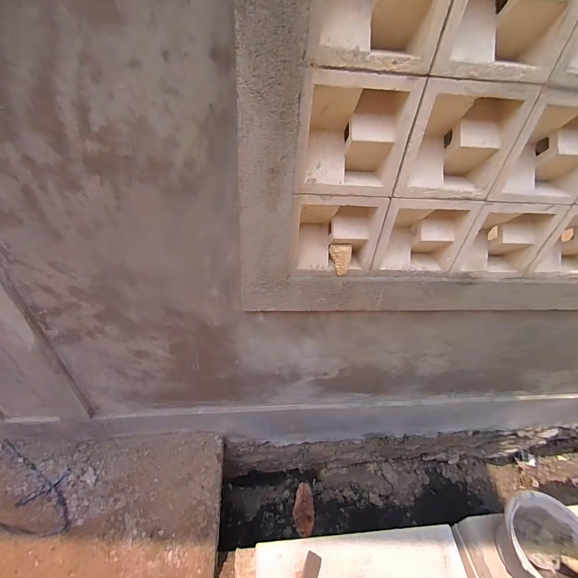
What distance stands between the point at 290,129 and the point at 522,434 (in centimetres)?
150.2

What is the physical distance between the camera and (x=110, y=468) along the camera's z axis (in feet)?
3.337

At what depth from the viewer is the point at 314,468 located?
143.3 centimetres

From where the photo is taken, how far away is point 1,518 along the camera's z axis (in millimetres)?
875

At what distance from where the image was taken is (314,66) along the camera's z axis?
0.474 m

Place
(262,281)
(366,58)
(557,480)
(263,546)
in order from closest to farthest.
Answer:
(366,58) < (262,281) < (263,546) < (557,480)

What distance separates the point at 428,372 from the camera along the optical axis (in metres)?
1.013

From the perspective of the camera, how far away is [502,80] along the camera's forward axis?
1.633 ft

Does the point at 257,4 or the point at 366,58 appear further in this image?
the point at 366,58

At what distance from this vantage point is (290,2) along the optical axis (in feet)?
1.355

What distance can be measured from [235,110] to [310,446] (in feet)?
3.842

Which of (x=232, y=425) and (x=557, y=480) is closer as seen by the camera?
(x=232, y=425)

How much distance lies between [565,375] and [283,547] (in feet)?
3.513

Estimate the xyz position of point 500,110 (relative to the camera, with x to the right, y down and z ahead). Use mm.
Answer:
(369, -311, 548)

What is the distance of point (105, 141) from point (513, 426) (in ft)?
5.383

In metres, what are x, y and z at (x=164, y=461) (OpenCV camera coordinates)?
(-0.415, 0.573, 1.045)

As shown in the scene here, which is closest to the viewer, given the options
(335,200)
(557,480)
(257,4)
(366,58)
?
(257,4)

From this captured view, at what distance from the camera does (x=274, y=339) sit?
2.829ft

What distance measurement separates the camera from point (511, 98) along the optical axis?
0.513 m

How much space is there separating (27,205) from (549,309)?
1.223 metres

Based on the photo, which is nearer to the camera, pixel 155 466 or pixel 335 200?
pixel 335 200

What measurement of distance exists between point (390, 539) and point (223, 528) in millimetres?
693

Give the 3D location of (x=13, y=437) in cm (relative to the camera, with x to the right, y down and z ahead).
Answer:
(-88.6, 47.9, 100.9)
